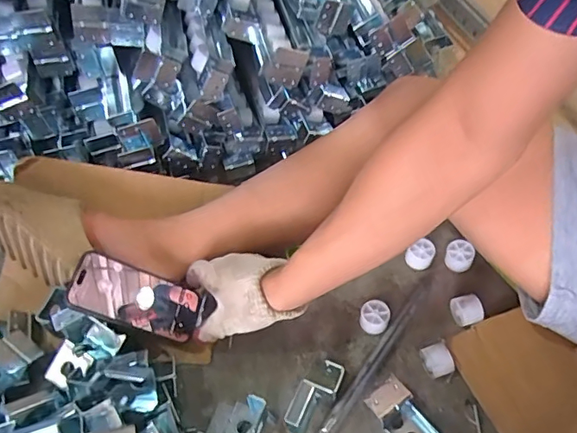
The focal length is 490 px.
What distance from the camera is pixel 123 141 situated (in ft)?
2.156

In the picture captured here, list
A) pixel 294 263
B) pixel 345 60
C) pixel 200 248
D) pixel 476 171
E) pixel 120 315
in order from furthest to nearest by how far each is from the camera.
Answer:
1. pixel 345 60
2. pixel 200 248
3. pixel 120 315
4. pixel 294 263
5. pixel 476 171

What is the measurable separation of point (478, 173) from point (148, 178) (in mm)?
441

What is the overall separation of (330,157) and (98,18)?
14.33 inches

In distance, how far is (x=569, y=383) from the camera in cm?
53.0

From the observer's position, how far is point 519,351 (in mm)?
560

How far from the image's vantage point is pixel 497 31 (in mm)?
355

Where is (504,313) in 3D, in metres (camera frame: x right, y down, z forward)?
(0.260, 0.118, 0.585)

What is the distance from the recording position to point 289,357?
57.9 centimetres

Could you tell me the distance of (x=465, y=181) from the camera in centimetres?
39.9

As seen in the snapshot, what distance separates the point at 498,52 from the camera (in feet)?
1.154

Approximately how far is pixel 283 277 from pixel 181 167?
303mm

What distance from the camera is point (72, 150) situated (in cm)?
70.7

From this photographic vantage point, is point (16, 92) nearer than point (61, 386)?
No

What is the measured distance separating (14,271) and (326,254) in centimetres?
43.5

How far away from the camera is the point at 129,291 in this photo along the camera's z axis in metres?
0.557

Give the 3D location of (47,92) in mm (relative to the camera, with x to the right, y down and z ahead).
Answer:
(-346, -176, 703)

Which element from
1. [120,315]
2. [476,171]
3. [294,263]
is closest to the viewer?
[476,171]

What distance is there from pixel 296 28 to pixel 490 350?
19.29 inches

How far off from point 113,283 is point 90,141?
0.234 metres

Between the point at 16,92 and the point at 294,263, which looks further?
the point at 16,92

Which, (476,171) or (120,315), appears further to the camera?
(120,315)

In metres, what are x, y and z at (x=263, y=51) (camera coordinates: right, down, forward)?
(-0.036, -0.226, 0.686)
